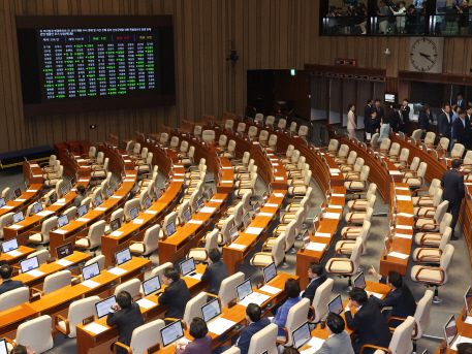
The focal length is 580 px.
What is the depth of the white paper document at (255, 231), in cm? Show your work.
Opposite edges: (246, 229), (261, 231)
Actual size ≈ 26.9 cm
Apparent size = √((261 − 246)² + (231 − 229)²) = 15 px
Depth = focal length × actual size ÷ apparent size = 580 × 26.9 ÷ 15 = 1040.1 cm
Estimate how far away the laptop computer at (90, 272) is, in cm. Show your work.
Opposite edges: (82, 274), (99, 268)
Actual size ≈ 26.6 cm
Apparent size = √((99 − 82)² + (274 − 268)²) = 18 px
Depth = focal length × actual size ÷ apparent size = 580 × 26.6 ÷ 18 = 857.1 cm
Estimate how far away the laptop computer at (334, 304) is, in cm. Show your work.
Opposite edges: (338, 294), (338, 314)
Actual size ≈ 23.9 cm
Apparent size = 314 − 294 = 20 px
Depth = focal length × actual size ÷ apparent size = 580 × 23.9 ÷ 20 = 693.1 cm
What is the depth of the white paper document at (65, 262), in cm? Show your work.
Opposite edges: (55, 261), (73, 263)
Actual size ≈ 28.0 cm
Apparent size = √((73 − 55)² + (263 − 261)²) = 18 px
Depth = focal length × actual size ÷ apparent size = 580 × 28.0 ÷ 18 = 902.2 cm
